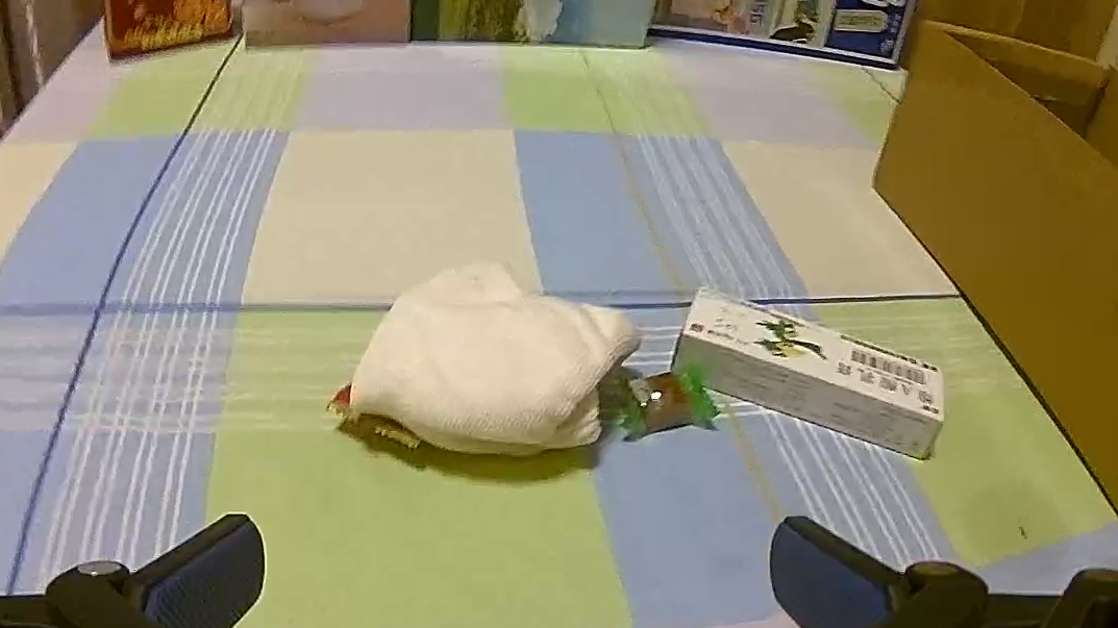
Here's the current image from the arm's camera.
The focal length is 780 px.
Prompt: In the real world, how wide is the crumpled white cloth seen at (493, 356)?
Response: 87mm.

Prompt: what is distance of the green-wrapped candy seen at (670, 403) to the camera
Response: 315mm.

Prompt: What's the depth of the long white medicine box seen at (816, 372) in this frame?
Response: 320mm.

